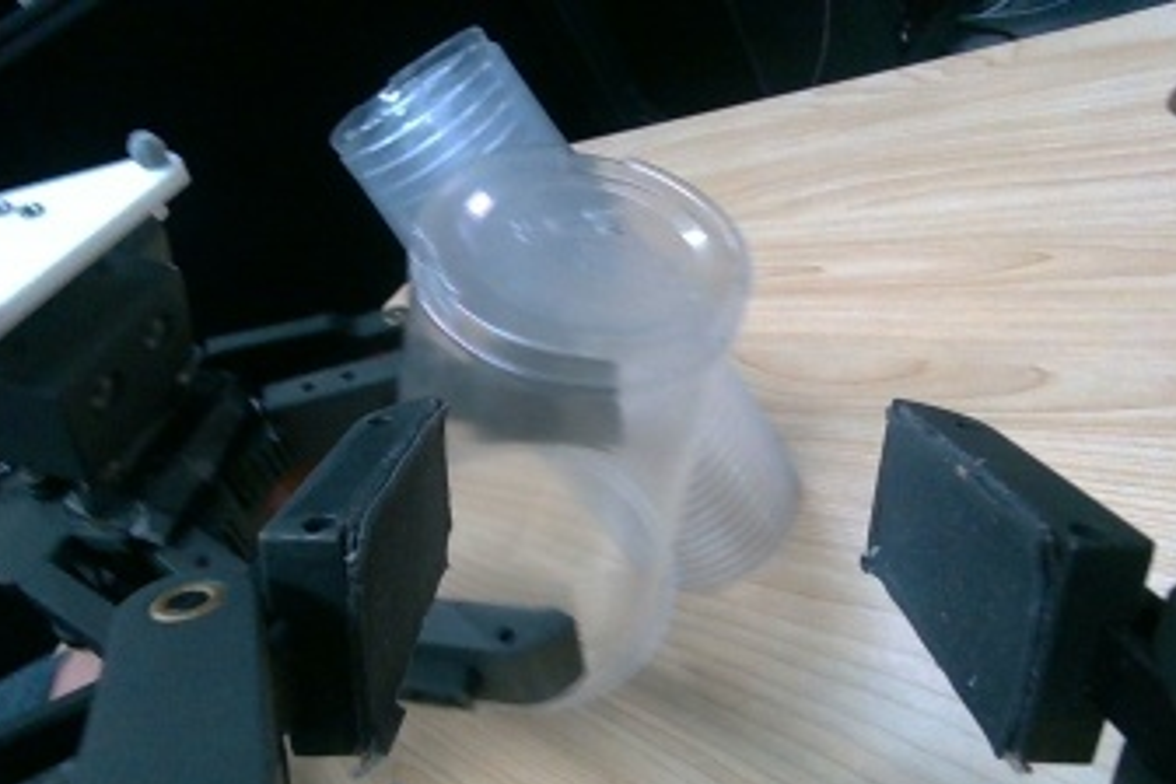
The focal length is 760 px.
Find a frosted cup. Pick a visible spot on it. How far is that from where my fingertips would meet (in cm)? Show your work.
Where the fingertips would meet: pixel (646, 463), depth ≈ 11.2 cm
Frosted cup: pixel (456, 110), depth ≈ 18.2 cm
Forward = object depth - fingertip depth = 18.2 - 11.2 = 7.0 cm
Right of the fingertips ≈ -4.0 cm
Down from the fingertips ≈ -8.1 cm
Distance = sqrt(forward^2 + right^2 + down^2) = sqrt(7.0^2 + (-4.0)^2 + (-8.1)^2) = 11.4 cm
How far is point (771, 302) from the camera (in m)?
0.370
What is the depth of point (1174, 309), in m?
0.249
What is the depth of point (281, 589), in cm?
7.2
